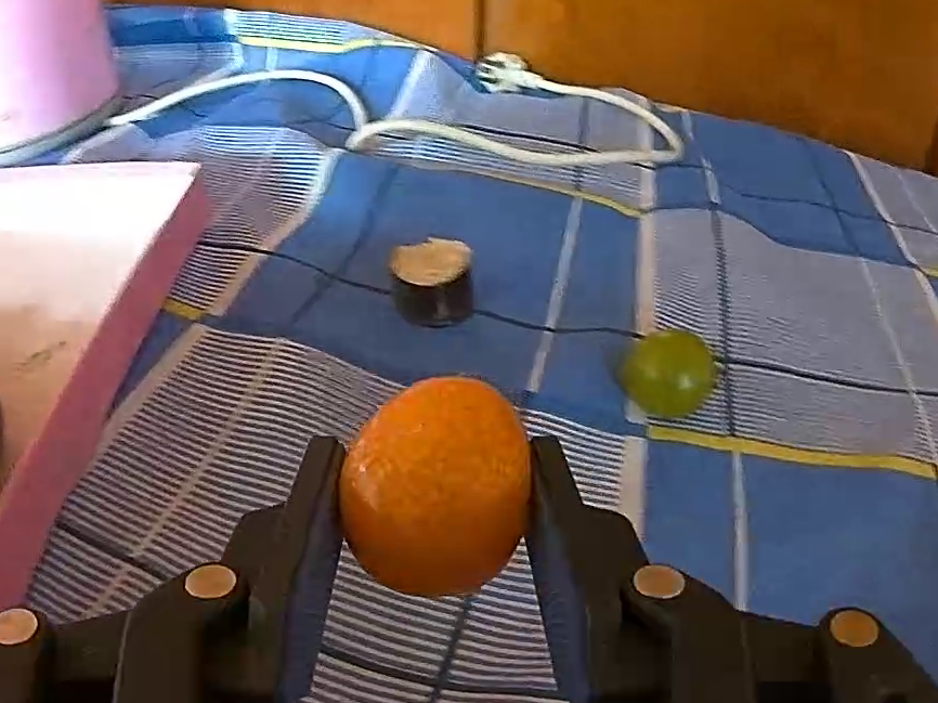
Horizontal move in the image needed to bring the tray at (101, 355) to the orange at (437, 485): right.
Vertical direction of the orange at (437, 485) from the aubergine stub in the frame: down
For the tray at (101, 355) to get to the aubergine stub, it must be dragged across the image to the right.
